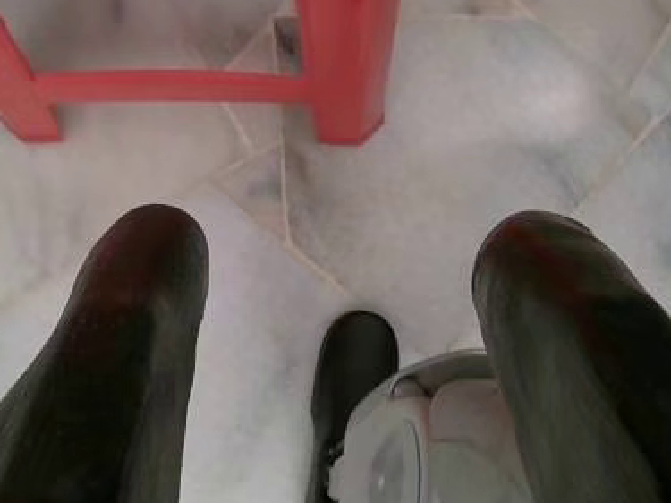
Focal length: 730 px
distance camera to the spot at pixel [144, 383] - 0.066 m
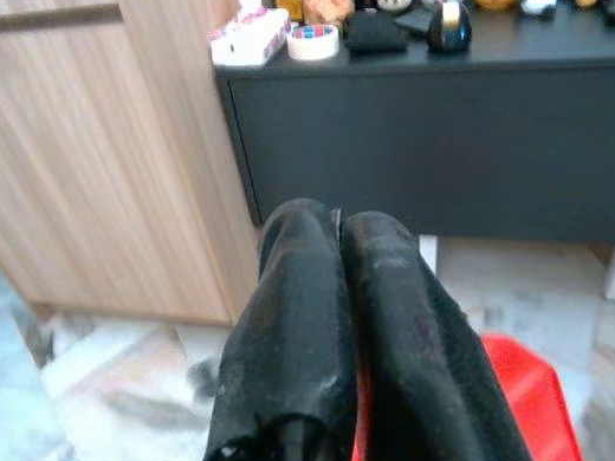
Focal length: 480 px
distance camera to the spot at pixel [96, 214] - 0.907 m
